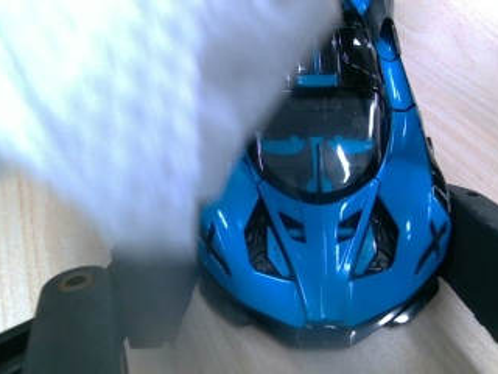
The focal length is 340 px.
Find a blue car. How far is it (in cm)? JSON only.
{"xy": [326, 226], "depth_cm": 7.5}
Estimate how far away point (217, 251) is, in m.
0.074
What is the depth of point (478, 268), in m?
0.069
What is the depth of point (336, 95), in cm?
8.6
